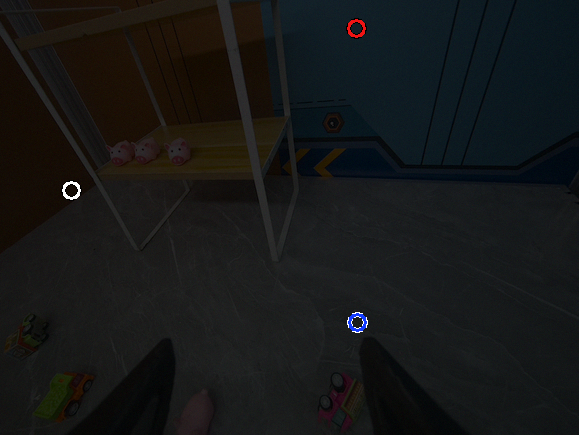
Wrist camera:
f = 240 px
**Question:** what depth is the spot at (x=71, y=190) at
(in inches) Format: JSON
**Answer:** {"result_in": 26.7}

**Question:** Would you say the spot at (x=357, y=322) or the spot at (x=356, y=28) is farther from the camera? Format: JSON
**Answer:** {"result": "spot at (x=356, y=28)"}

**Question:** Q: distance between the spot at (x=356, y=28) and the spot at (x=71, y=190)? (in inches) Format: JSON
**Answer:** {"result_in": 33.6}

